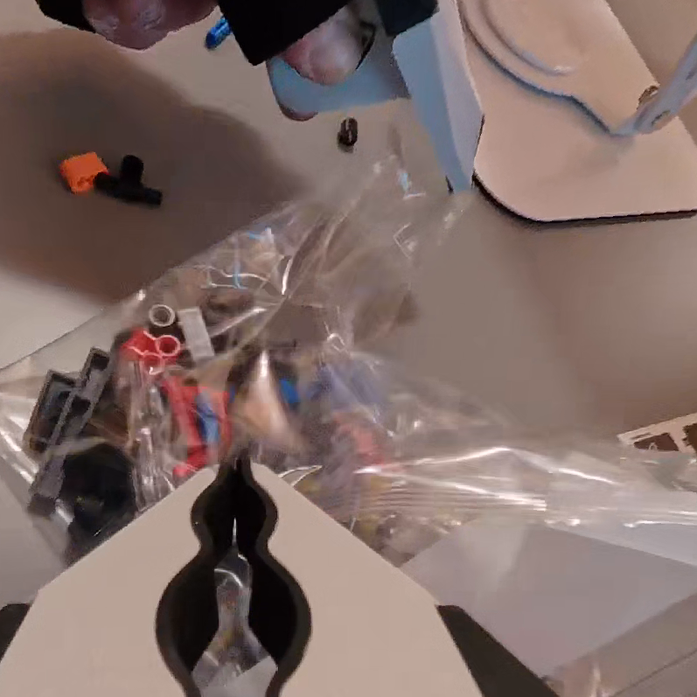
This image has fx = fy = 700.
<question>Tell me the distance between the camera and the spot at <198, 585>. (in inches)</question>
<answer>Approximately 3.9 inches.</answer>
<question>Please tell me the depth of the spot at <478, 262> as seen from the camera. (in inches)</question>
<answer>Approximately 13.2 inches.</answer>
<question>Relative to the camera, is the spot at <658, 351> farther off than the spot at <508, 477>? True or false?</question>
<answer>True.</answer>
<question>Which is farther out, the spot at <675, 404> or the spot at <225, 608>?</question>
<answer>The spot at <675, 404>.</answer>
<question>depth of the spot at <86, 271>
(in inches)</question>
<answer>Approximately 9.5 inches.</answer>
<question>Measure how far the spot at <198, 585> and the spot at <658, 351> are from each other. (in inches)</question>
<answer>Approximately 12.0 inches.</answer>
